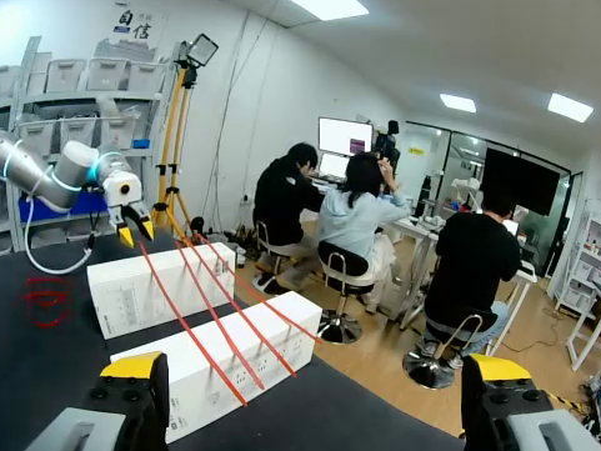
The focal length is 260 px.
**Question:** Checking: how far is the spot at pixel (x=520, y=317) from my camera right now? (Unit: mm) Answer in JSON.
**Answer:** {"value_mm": 2087}

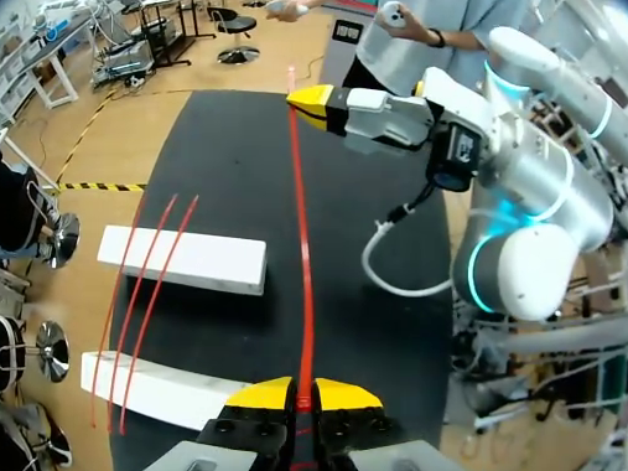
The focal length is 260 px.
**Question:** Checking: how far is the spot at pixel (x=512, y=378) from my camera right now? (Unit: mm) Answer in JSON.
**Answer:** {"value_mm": 869}

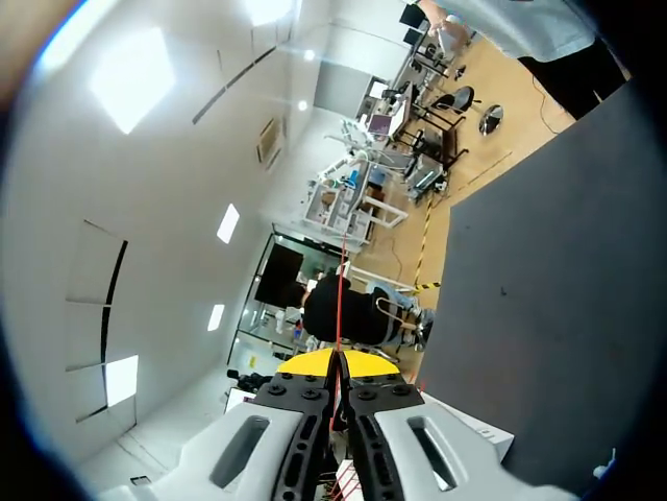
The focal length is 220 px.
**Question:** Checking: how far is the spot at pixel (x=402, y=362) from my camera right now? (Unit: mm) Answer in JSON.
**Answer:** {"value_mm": 1781}

